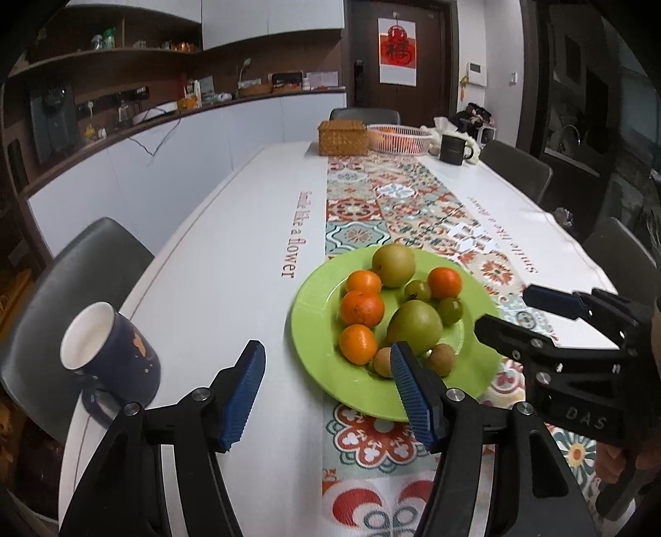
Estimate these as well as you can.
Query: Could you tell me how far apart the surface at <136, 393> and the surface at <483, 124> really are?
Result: 2.31 metres.
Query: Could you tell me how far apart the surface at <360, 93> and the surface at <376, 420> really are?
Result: 2.34 metres.
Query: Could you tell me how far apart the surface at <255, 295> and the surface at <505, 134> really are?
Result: 2.15 metres.
